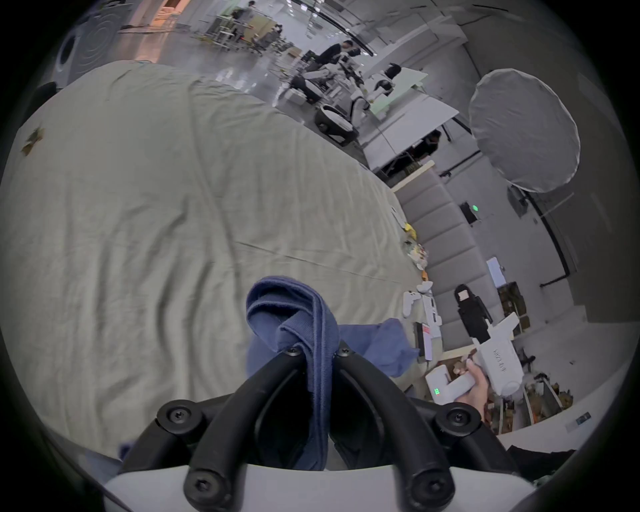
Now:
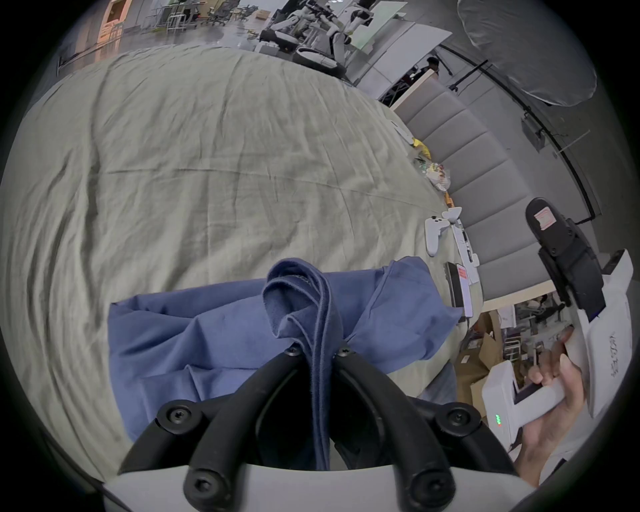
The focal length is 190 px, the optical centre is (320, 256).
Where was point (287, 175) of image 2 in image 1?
[336, 268]
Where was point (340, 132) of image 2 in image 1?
[360, 228]
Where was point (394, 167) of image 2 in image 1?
[389, 253]
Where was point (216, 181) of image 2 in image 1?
[306, 270]
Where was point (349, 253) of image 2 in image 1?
[362, 316]
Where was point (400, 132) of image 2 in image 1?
[397, 217]
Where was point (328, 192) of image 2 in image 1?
[354, 279]
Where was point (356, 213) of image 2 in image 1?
[366, 292]
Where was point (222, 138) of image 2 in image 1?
[304, 236]
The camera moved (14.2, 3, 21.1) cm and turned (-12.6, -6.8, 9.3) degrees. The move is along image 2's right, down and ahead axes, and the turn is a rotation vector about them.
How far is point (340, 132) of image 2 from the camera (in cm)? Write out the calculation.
Same point in image 1: (360, 228)
Lens distortion: too large to triangulate
Estimated depth ≈ 39.3 cm
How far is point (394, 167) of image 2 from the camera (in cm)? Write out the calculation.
Same point in image 1: (389, 253)
Lens distortion: too large to triangulate
Estimated depth ≈ 47.0 cm
